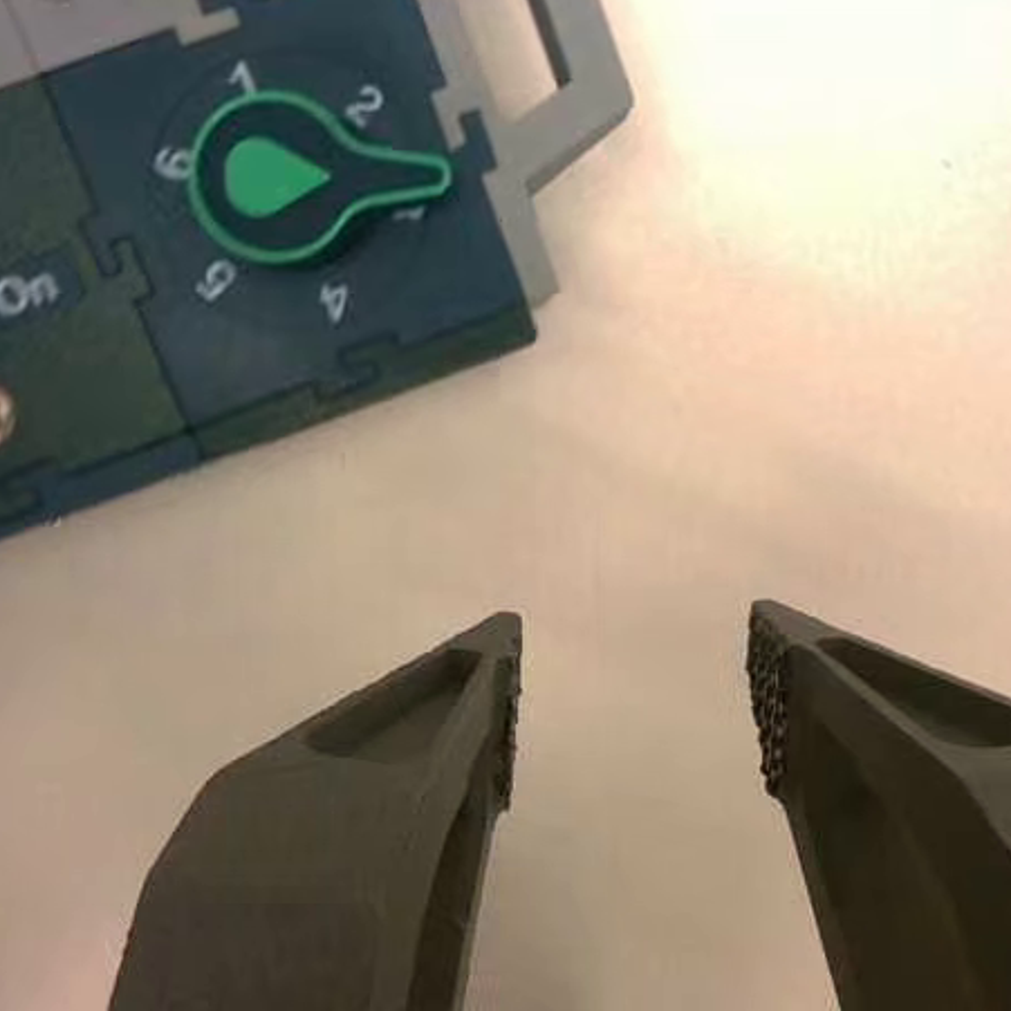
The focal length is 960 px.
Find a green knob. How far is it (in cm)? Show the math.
Location: (288, 184)
Edge pixels: (278, 265), (342, 121)
Span in pixels = sqrt((342 - 278)**2 + (265 - 121)**2) = 158 px
Real span ~ 3.9 cm
Distance = focal length * real span / span in pixels = 960 * 3.9 / 158 = 23.7 cm
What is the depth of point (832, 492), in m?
0.37
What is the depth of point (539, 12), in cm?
26.0
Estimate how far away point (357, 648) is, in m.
0.36
